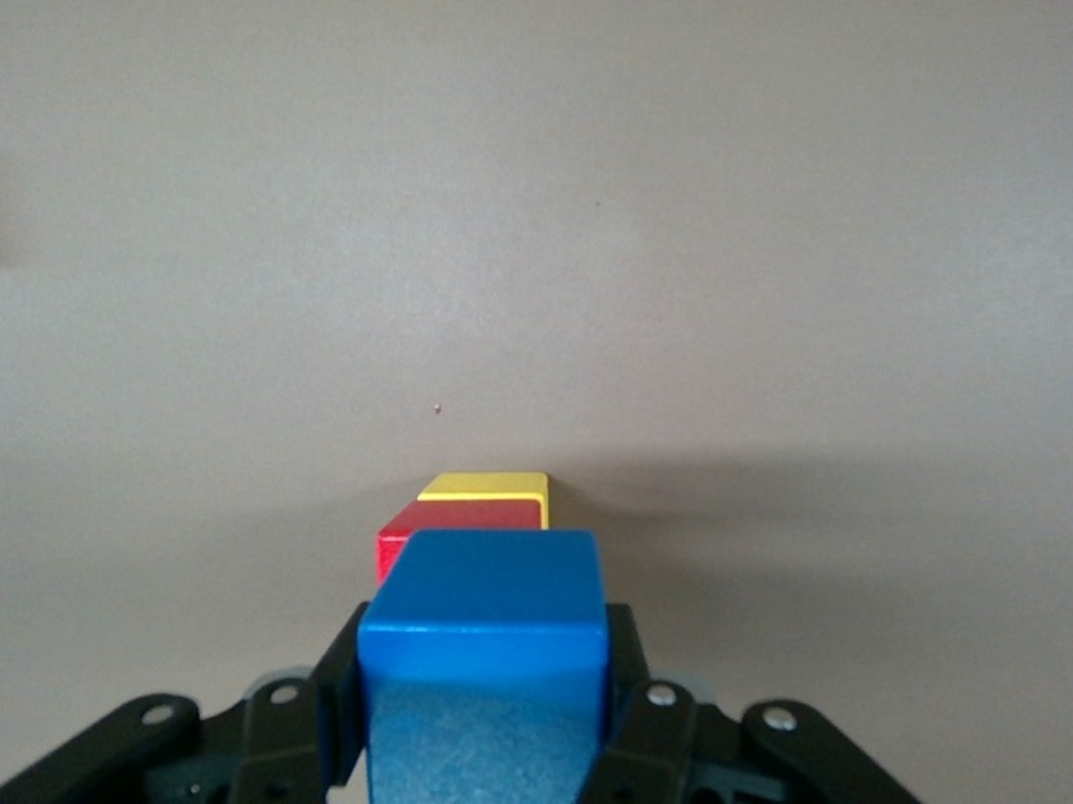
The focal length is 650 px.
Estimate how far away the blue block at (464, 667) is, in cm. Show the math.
True size ≈ 4.6 cm
Edges: (361, 667), (606, 667)
Size in the image = 606 - 361 = 245 px
Distance = focal length · true size / size in the image = 650 · 4.6 / 245 = 12.2 cm
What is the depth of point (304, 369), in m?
0.295
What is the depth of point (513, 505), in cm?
23.9
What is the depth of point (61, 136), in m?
0.294
